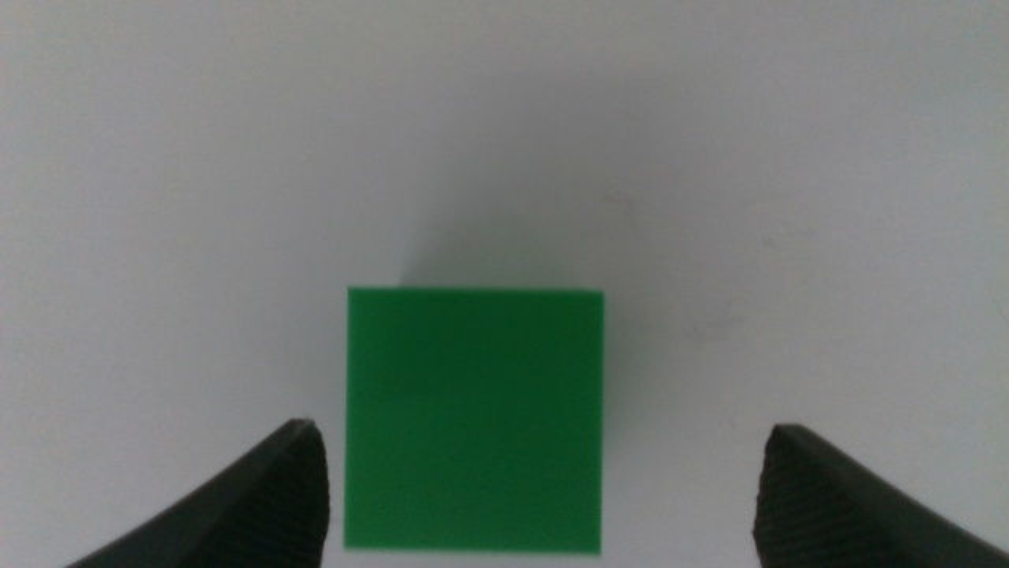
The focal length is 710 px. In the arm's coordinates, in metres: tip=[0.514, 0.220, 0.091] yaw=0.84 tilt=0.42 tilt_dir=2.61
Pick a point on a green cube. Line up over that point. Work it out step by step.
Green cube: pixel (475, 417)
Going straight down, the gripper lands at: (548, 446)
Gap right in the picture ≈ -0.014 m
Gap up in the picture ≈ 0.007 m
Picture right, in the arm's axes = (cos(yaw), sin(yaw)) = (cos(0.84), sin(0.84)) = (0.667, 0.745)
Picture up, in the arm's axes = (-sin(yaw), cos(yaw)) = (-0.745, 0.667)
Move = gap right × picture right + gap up × picture up = -0.014 × (0.667, 0.745) + 0.007 × (-0.745, 0.667) = (-0.015, -0.006) m
Goal = tip + move = (0.514, 0.220) + (-0.015, -0.006) = (0.499, 0.214) m
Distance to move = √((-0.015)² + (-0.006)²) = 0.016 m
Lined up to begin with (within 0.02 m)? 0.016 < 0.02, so yes
